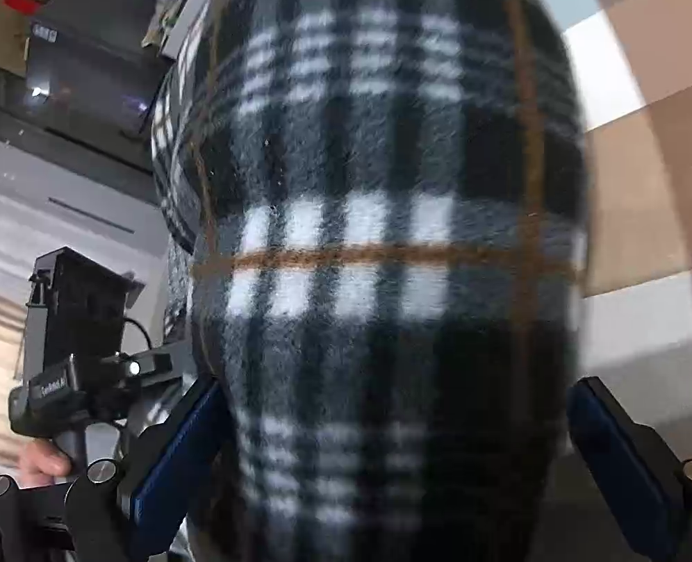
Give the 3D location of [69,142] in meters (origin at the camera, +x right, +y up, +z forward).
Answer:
(-1.739, 0.802, 2.140)

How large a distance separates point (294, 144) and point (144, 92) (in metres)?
2.160

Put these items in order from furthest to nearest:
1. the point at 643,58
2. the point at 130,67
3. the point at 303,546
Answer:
the point at 130,67, the point at 643,58, the point at 303,546

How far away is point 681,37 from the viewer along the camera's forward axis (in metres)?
0.112

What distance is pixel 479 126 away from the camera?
3.70 inches

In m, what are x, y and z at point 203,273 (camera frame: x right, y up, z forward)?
(-0.041, 0.002, 0.118)

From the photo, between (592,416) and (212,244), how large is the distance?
110 millimetres

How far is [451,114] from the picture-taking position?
0.093 metres

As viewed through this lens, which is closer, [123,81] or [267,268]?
[267,268]

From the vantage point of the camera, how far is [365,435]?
9.0 cm

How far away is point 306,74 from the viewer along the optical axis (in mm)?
97

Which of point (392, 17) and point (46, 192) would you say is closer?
point (392, 17)

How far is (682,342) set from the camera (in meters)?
0.098

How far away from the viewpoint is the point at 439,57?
0.309 feet

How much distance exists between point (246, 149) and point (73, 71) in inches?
89.69

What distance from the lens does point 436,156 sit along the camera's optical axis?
0.305 feet

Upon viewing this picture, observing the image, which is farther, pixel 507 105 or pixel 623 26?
pixel 623 26

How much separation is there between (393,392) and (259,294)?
3.8 cm

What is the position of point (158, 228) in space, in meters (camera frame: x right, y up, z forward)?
(-1.360, 0.357, 2.851)

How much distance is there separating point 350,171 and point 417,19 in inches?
1.80

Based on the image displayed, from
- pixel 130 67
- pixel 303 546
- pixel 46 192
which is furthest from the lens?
pixel 46 192

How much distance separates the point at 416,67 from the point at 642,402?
11.7cm

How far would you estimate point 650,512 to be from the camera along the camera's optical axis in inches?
2.31
